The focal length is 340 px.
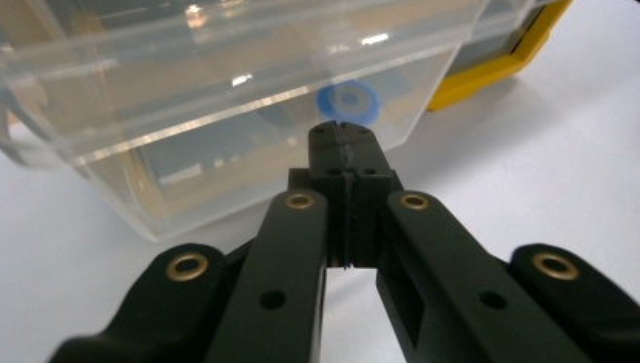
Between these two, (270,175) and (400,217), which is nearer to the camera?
(400,217)

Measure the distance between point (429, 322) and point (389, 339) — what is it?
0.168 meters

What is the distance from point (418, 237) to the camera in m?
0.071

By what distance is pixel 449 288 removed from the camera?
5.8 cm

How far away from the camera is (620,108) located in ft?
1.165

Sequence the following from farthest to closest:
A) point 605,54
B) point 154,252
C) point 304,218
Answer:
point 605,54 > point 154,252 > point 304,218

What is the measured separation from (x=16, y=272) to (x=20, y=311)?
0.027 meters

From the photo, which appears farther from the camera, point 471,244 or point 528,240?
point 528,240

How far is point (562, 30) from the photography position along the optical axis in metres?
0.427

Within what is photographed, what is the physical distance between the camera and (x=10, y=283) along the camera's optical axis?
21.0 cm

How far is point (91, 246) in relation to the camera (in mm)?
227

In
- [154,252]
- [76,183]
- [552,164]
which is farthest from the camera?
[552,164]

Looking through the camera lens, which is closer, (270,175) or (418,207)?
(418,207)

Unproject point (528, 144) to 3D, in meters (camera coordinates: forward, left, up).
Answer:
(0.316, -0.197, 0.035)

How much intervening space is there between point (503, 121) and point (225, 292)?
0.342m

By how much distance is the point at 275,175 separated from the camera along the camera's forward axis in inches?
9.88

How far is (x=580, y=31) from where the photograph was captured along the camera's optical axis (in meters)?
0.429

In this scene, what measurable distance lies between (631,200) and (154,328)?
38.1cm

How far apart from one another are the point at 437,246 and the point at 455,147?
26.1 cm

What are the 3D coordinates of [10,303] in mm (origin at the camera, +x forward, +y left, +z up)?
(204, 191, -75)

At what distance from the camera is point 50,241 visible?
8.90 inches

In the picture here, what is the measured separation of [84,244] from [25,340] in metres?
0.061

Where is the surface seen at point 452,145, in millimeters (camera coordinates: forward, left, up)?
(306, -121, 32)
